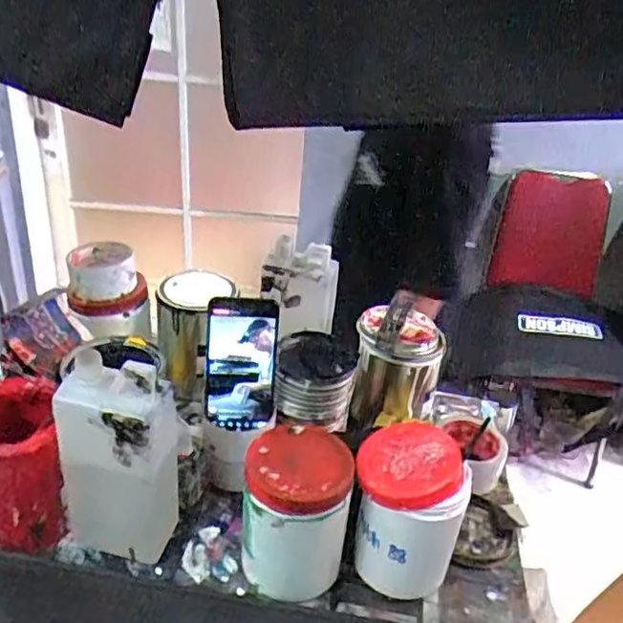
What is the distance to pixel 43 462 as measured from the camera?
1.869 feet

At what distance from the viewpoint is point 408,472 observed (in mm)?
581

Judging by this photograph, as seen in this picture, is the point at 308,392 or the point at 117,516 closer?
the point at 117,516

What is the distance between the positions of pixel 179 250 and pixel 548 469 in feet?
5.005

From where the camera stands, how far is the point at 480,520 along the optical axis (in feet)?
2.381

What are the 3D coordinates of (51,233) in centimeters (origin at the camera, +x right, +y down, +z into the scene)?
(-95.7, -28.6, 225.7)

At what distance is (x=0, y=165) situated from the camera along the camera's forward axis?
6.246 feet

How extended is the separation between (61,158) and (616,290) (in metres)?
1.944

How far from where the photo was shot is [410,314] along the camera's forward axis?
821 mm

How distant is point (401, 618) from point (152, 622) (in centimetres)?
24.4

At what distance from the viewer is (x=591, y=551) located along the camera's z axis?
6.264 ft

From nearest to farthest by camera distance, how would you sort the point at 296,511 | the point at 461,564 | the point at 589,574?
the point at 296,511
the point at 461,564
the point at 589,574

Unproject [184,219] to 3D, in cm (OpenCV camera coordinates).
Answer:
(-47.2, -34.4, 229.2)

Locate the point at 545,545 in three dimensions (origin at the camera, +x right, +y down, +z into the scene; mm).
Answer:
(716, 716, 1884)

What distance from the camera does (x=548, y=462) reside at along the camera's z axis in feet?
6.600

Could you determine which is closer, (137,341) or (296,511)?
(296,511)

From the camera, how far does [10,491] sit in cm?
57.5

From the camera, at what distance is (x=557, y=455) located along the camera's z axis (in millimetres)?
2040

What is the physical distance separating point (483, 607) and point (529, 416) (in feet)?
4.969

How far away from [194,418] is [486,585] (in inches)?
16.43

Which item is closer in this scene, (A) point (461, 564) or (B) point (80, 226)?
(A) point (461, 564)

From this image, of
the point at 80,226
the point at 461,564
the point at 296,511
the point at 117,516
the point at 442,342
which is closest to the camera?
the point at 296,511

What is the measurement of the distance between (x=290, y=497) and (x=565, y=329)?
1633mm
